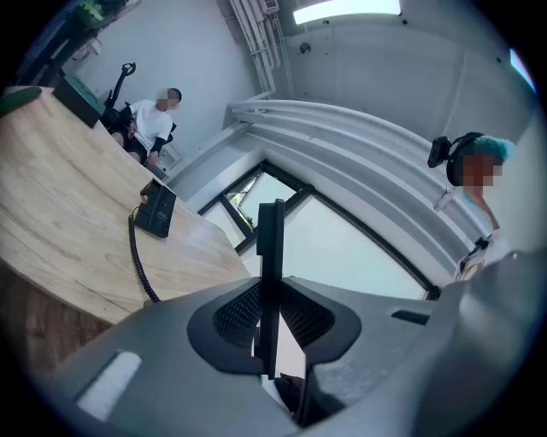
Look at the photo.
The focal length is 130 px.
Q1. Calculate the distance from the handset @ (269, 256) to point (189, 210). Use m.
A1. 0.852

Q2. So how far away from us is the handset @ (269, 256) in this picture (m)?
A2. 0.107

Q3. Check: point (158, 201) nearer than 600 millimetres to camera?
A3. Yes.

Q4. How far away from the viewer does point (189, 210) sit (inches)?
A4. 30.0

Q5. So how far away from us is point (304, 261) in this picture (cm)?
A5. 117.4

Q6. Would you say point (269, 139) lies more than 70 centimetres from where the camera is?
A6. Yes.

